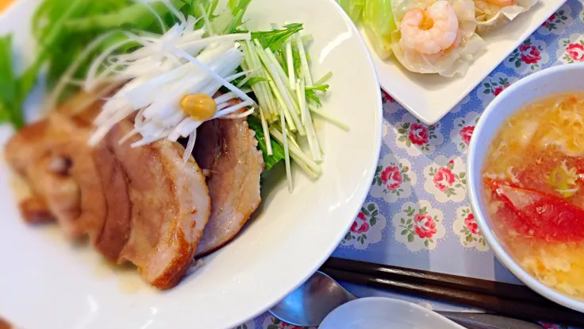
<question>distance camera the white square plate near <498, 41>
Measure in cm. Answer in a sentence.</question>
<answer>The white square plate near <498, 41> sits 35.0 centimetres from the camera.</answer>
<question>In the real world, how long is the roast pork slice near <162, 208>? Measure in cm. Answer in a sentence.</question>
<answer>The real-world length of the roast pork slice near <162, 208> comes to approximately 6.3 centimetres.</answer>
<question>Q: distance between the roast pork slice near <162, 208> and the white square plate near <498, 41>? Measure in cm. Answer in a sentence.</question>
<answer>Between the roast pork slice near <162, 208> and the white square plate near <498, 41>, the distance is 18.9 centimetres.</answer>
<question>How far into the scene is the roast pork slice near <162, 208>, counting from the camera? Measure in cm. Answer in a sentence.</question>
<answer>The camera is separated from the roast pork slice near <162, 208> by 25.2 centimetres.</answer>
